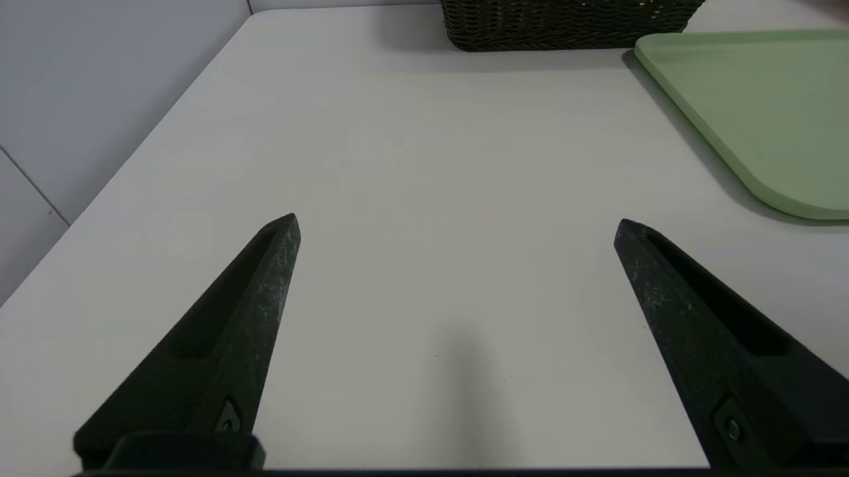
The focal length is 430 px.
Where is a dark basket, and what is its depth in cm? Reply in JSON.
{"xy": [564, 26], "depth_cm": 41.1}
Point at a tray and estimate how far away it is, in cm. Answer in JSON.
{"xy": [763, 106], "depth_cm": 33.5}
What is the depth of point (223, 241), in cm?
24.9
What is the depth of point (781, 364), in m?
0.07
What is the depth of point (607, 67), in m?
0.40
